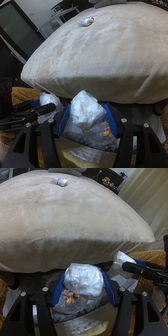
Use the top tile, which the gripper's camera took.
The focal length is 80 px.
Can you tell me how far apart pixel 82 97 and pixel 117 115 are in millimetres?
55

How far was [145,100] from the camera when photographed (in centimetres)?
18.7

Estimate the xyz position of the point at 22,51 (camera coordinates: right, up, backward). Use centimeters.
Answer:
(-114.0, 61.6, -104.5)

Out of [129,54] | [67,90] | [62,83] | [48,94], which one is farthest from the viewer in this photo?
[67,90]

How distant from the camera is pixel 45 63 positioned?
31.1 centimetres

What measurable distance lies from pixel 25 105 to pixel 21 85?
1.253 meters

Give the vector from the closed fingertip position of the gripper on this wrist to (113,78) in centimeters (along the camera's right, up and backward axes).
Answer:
(6.1, 5.2, -4.2)

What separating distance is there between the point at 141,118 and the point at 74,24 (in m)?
0.784

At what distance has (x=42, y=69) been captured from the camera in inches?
12.15

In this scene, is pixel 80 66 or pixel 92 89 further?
pixel 92 89

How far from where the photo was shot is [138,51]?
0.134m

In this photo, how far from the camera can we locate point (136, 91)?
0.172m

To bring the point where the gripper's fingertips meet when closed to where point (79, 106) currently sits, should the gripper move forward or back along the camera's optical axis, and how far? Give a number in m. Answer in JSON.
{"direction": "back", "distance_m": 0.024}

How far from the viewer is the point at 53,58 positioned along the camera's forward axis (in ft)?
0.962

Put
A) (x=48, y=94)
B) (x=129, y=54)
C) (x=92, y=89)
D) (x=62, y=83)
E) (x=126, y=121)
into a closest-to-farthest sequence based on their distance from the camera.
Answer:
(x=126, y=121), (x=129, y=54), (x=48, y=94), (x=92, y=89), (x=62, y=83)

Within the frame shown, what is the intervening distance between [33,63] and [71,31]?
28.8 cm

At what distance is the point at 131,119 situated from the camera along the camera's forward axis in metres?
0.434

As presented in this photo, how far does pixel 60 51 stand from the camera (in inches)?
11.29

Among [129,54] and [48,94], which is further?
[48,94]

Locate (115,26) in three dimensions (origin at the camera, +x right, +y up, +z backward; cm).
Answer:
(10.2, 19.5, -19.9)

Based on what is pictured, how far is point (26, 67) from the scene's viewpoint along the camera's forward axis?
434mm

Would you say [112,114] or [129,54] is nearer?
[112,114]

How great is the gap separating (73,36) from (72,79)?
0.206 metres

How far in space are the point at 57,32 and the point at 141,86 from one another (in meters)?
0.727

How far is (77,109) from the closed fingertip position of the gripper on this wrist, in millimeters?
30

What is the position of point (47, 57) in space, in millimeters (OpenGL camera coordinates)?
(-170, 121, -322)

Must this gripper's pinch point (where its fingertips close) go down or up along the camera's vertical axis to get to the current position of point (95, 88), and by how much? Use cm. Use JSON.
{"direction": "up", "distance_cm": 2.8}
